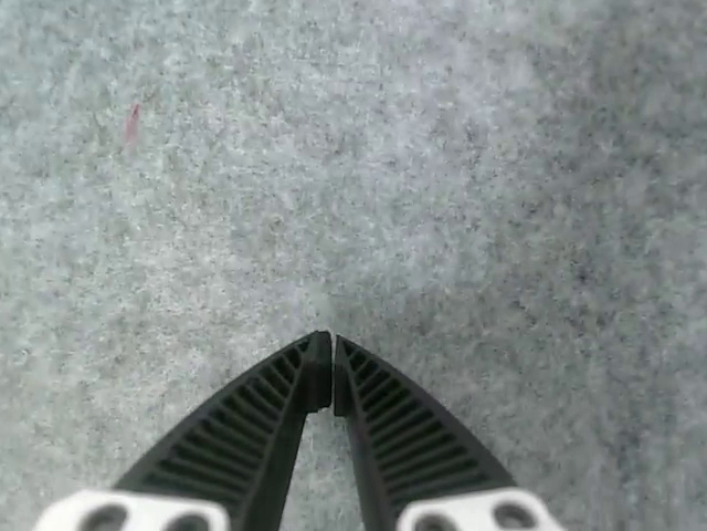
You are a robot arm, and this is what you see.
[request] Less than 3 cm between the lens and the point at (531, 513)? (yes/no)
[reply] No
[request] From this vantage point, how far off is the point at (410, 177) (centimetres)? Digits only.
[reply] 14.2
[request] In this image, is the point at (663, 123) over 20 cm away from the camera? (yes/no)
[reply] No
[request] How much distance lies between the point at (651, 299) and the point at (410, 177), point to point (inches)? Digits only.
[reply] 2.9
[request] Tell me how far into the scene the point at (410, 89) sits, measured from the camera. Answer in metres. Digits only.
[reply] 0.145
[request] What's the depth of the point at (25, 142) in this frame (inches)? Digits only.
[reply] 5.9
